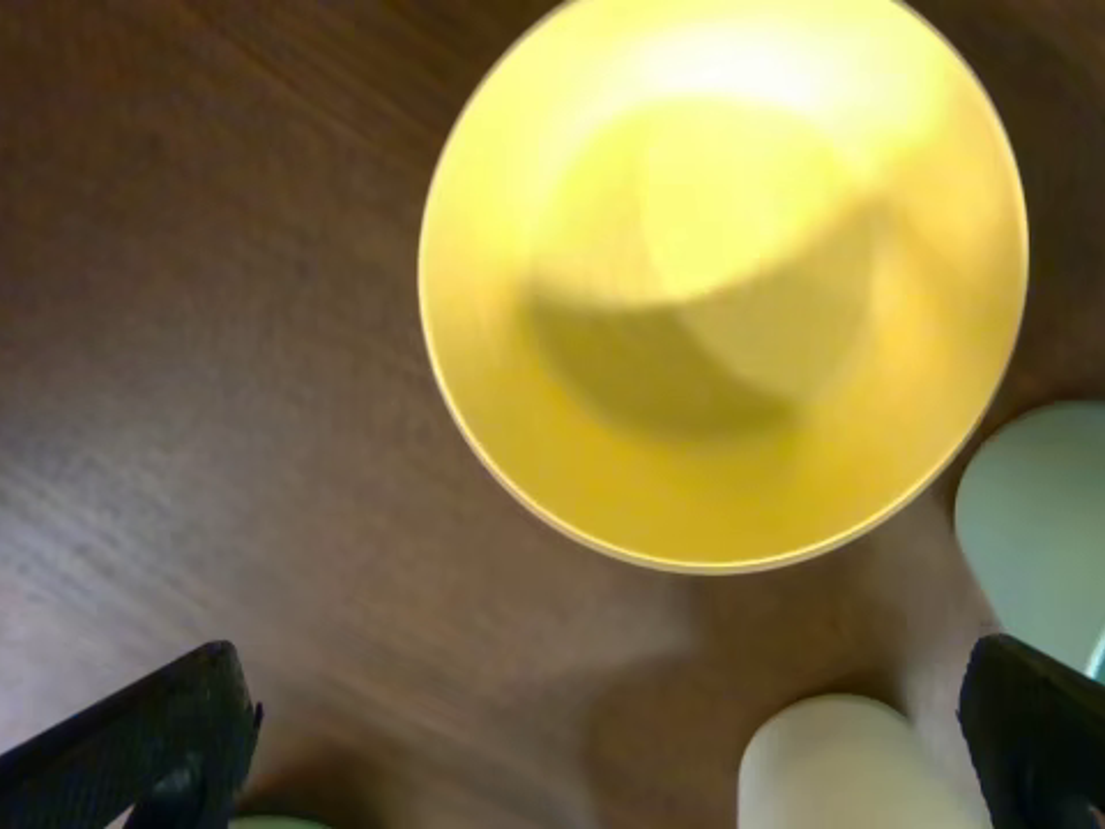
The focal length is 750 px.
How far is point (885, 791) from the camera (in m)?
0.180
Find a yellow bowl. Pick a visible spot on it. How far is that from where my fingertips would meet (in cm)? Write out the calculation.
Where the fingertips would meet: at (607, 681), depth ≈ 9.5 cm
Yellow bowl: at (721, 254), depth ≈ 19.3 cm
Forward = object depth − fingertip depth = 19.3 − 9.5 = 9.8 cm
Right of the fingertips ≈ 2.8 cm
Down from the fingertips ≈ -7.5 cm
Total distance = √(forward² + right² + down²) = √(9.8² + 2.8² + (-7.5)²) = 12.7 cm
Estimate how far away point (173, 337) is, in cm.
20.6
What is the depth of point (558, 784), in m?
0.242
